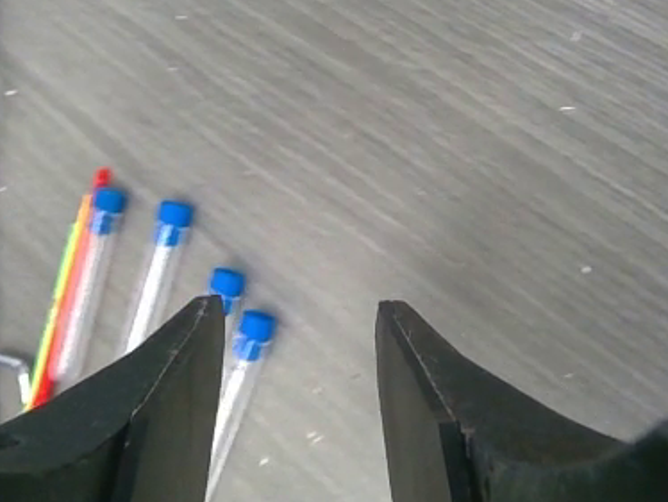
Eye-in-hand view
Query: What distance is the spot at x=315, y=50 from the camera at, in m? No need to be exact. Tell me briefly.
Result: That's 0.27 m.
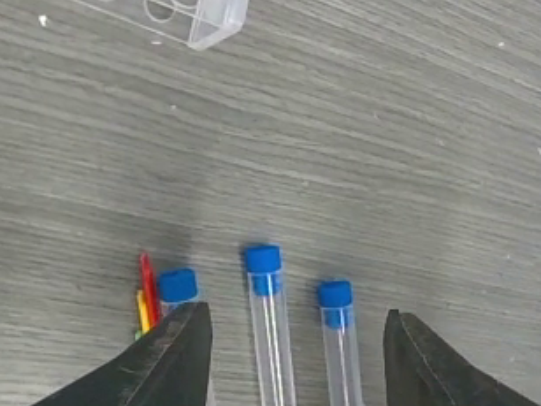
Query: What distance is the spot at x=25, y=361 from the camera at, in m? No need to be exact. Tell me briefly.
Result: That's 0.22 m.
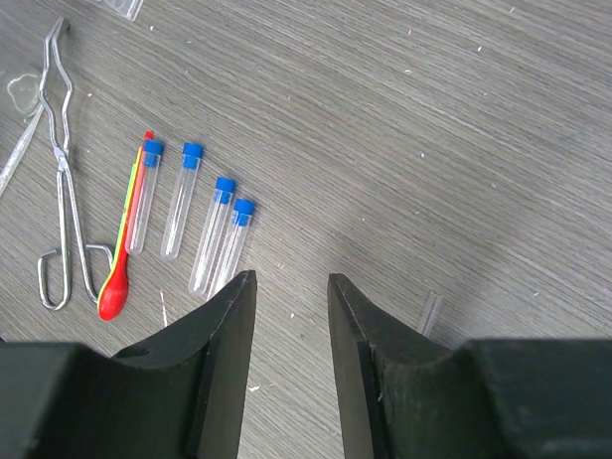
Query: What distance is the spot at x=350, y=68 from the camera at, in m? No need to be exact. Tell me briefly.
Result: That's 0.25 m.
